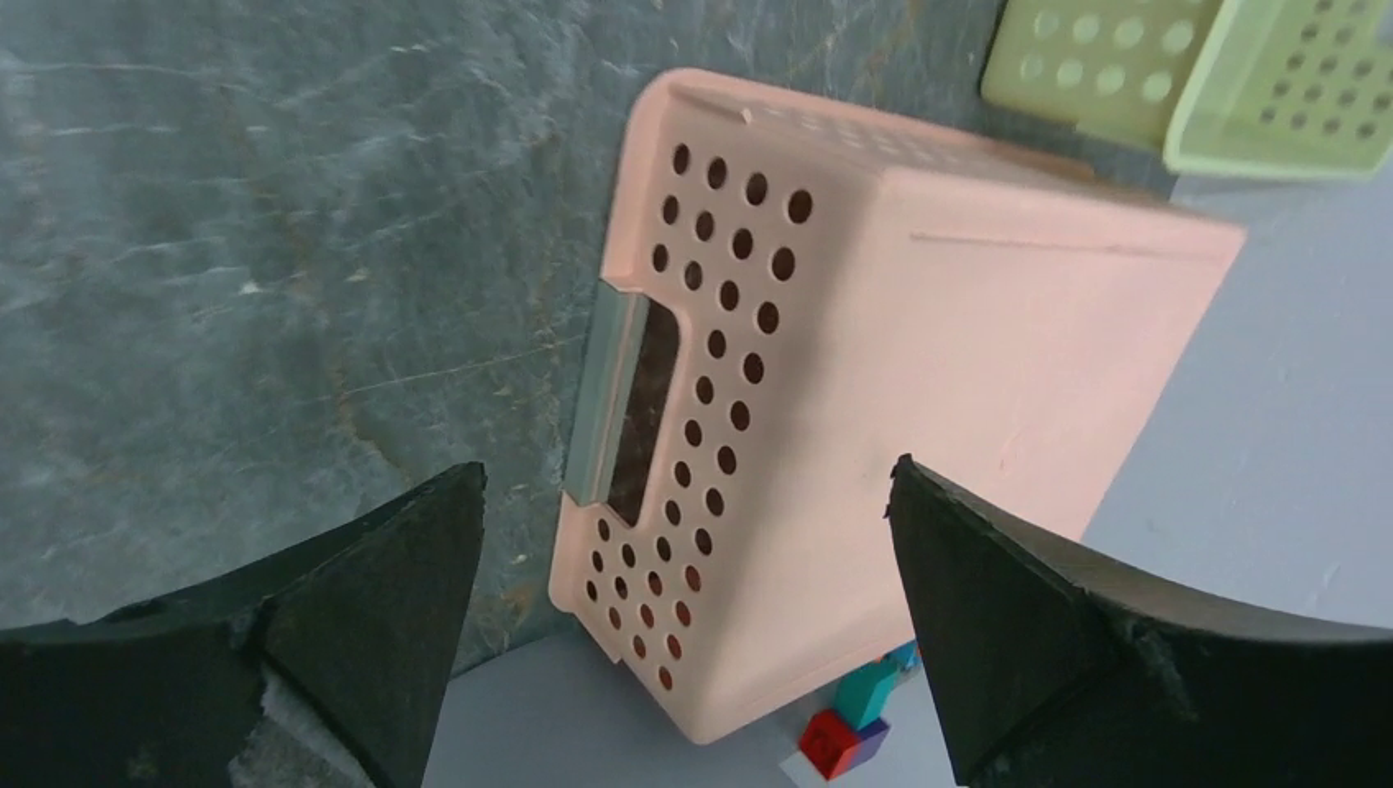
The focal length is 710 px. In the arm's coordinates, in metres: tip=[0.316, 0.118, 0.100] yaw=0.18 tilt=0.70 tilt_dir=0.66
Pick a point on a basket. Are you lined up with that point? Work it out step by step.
Basket: at (887, 288)
Spot straight below the gripper: (503, 316)
Error right in the picture ≈ 0.070 m
Error up in the picture ≈ 0.020 m
Picture right, in the arm's axes = (cos(yaw), sin(yaw)) = (cos(0.18), sin(0.18)) = (0.984, 0.179)
Picture up, in the arm's axes = (-sin(yaw), cos(yaw)) = (-0.179, 0.984)
Move = error right * picture right + error up * picture up = 0.070 * (0.984, 0.179) + 0.020 * (-0.179, 0.984) = (0.065, 0.032) m
Goal = tip + move = (0.316, 0.118) + (0.065, 0.032) = (0.381, 0.150) m
Distance to move = sqrt(0.065^2 + 0.032^2) = 0.072 m
Lined up (within 0.02 m)? 0.072 >= 0.02, so no
